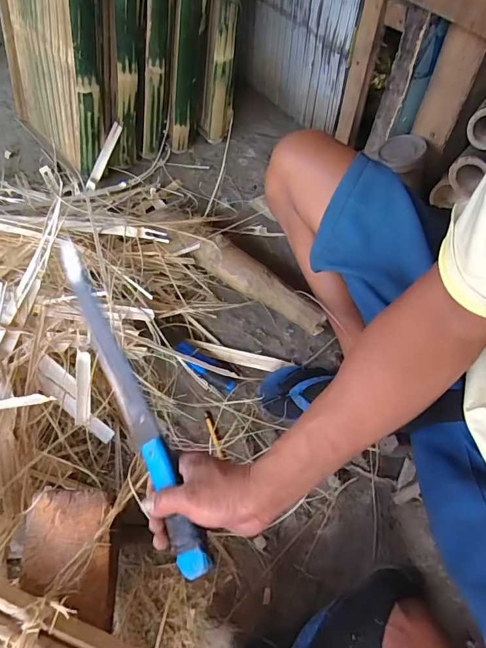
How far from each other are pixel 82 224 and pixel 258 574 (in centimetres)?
66.5

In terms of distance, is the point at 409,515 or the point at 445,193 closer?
the point at 409,515

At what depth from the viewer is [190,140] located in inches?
43.56

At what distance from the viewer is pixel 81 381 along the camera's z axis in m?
0.68

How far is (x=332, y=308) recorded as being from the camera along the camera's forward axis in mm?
573

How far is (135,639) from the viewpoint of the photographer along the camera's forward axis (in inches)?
22.67

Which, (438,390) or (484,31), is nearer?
(438,390)

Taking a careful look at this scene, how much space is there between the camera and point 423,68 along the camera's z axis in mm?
805

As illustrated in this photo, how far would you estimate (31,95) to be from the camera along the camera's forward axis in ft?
3.54

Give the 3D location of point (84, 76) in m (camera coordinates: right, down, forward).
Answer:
(-0.334, -0.523, 0.827)

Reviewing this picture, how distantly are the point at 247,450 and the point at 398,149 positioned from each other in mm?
728

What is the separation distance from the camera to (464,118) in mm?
842

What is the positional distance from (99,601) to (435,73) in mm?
1068

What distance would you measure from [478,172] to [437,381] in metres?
0.68

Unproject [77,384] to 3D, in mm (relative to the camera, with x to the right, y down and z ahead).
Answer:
(-263, 92, 676)

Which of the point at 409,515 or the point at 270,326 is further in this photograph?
the point at 270,326

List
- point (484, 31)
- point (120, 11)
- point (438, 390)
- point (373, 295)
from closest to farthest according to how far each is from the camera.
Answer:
point (438, 390)
point (373, 295)
point (484, 31)
point (120, 11)

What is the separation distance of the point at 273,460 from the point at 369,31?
956 millimetres

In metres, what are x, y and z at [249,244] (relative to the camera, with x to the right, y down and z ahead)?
(0.016, -0.180, 0.903)

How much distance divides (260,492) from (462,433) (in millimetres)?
226

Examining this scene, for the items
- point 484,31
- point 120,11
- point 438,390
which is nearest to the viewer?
point 438,390

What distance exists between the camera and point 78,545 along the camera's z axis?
520 millimetres

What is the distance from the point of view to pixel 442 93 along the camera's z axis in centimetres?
81.4
